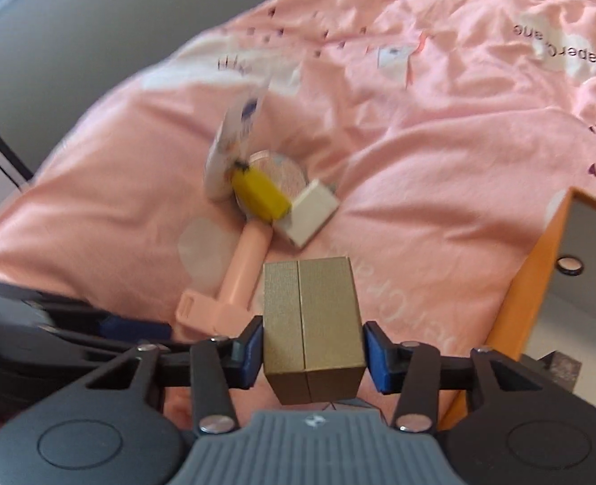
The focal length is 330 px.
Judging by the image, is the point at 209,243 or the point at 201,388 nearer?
the point at 201,388

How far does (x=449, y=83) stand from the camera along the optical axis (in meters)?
0.322

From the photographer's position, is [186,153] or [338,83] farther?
[338,83]

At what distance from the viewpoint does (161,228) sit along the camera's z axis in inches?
10.11

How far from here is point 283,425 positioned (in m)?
0.054

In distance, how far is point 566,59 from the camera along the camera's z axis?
326mm

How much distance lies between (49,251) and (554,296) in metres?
0.392

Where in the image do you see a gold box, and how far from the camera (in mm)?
(311, 304), 127 mm

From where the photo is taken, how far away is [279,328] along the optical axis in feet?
0.400

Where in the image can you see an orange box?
(528, 295)

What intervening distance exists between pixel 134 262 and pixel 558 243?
0.883 ft

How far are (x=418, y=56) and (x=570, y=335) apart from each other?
1.207ft

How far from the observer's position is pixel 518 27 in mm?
349

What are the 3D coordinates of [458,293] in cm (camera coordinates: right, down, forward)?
(11.9, 3.8, 23.0)

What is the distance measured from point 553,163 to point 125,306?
0.372 m

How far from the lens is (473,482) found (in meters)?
0.037

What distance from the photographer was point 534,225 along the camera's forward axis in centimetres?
22.1

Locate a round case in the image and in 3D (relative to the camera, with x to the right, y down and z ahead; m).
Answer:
[278,169], at (-0.019, -0.071, 0.326)

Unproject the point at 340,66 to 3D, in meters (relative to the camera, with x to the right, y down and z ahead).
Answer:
(0.049, -0.210, 0.363)

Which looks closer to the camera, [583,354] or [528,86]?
[583,354]
